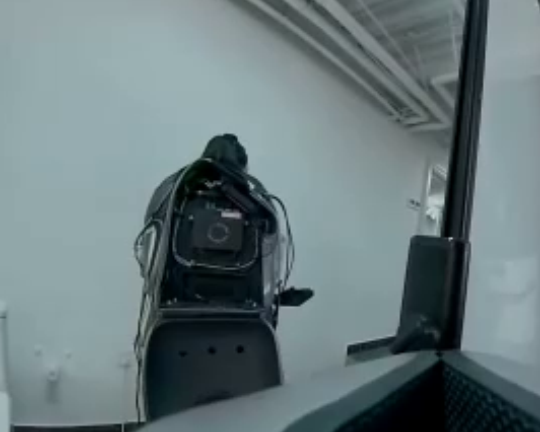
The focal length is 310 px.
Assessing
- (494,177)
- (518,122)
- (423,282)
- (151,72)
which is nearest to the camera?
(423,282)

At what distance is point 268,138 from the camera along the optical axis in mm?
2176

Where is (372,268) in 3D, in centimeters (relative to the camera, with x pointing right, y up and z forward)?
(86.8, -48.3, 262.9)

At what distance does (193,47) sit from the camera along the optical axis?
1.911 m

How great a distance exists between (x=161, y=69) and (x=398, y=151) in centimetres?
218.4

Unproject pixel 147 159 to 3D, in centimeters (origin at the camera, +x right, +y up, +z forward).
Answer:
(-68.2, 29.5, 180.9)

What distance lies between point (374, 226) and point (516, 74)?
8.211 feet

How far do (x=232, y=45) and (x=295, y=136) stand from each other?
764 millimetres

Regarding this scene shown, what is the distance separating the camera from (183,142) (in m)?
1.907

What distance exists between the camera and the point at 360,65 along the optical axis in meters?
2.214

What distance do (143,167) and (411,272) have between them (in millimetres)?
1826

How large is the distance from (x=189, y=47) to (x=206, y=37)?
13.8 centimetres

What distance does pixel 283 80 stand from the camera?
2.225 meters

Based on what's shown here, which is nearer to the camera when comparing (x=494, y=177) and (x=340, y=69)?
(x=494, y=177)

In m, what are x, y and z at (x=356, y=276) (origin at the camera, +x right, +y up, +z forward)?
(0.691, -0.525, 2.539)

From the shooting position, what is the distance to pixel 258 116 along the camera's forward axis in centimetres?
213.6

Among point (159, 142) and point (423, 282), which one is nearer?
point (423, 282)

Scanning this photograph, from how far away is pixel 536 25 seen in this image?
0.353 metres

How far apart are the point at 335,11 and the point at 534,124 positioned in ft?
6.040

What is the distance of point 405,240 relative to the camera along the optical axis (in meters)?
2.861

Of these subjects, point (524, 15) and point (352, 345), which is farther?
point (352, 345)

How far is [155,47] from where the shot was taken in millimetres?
1802

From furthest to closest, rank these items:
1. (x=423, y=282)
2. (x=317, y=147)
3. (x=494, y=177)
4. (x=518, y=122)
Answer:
1. (x=317, y=147)
2. (x=518, y=122)
3. (x=494, y=177)
4. (x=423, y=282)
